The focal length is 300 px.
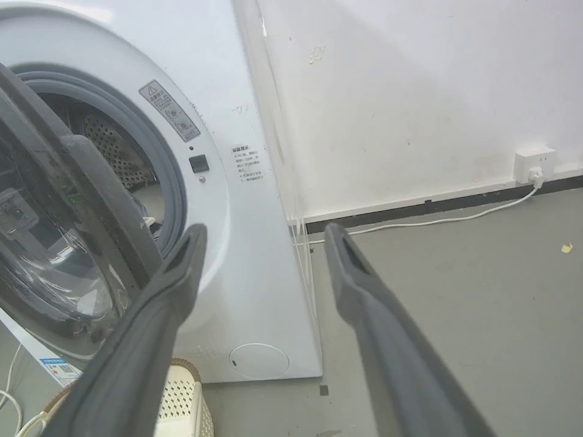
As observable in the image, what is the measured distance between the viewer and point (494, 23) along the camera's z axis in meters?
0.755

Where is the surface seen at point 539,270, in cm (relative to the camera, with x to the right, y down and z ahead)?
(57.0, 12.0, 73.4)

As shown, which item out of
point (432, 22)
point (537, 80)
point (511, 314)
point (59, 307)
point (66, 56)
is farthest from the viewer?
point (537, 80)

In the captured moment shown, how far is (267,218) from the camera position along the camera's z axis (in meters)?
0.400

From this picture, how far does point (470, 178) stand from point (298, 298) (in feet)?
2.452

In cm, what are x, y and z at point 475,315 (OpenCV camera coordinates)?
(38.5, 20.6, 66.7)

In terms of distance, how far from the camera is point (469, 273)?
30.38 inches

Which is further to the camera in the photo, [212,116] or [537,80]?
[537,80]

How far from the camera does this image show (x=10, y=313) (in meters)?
0.444

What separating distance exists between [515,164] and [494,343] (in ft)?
1.901

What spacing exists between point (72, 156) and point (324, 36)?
763 millimetres

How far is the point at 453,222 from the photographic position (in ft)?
3.121

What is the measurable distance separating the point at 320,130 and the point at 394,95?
8.40 inches

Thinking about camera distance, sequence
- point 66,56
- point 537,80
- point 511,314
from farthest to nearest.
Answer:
point 537,80 → point 511,314 → point 66,56

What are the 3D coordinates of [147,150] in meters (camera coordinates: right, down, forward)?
(-0.188, -0.089, 0.369)

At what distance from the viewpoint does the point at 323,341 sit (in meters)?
0.676

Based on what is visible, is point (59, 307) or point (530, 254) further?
point (530, 254)

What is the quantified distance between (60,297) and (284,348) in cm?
38.7

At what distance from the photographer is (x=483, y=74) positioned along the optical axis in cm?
81.3

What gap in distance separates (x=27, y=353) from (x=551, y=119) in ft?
5.462

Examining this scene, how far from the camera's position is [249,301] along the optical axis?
0.477 metres

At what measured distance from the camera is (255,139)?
1.140ft
